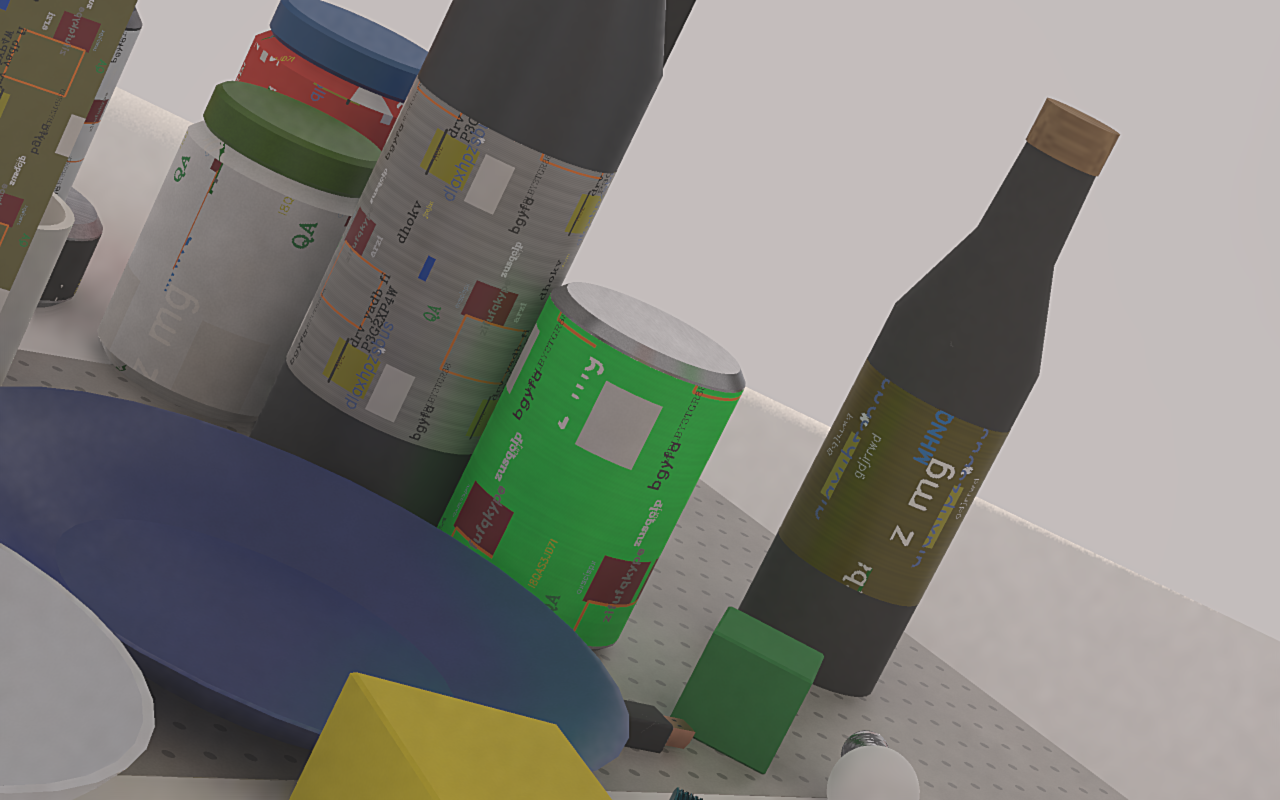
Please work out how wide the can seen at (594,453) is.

That'd be about 7.3 centimeters.

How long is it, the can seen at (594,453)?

Maybe 10.9 centimeters.

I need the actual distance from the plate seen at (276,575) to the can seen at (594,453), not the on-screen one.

~11.7 centimeters

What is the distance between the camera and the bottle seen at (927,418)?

Close to 112.1 centimeters.

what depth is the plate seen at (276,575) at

About 97.6 centimeters.

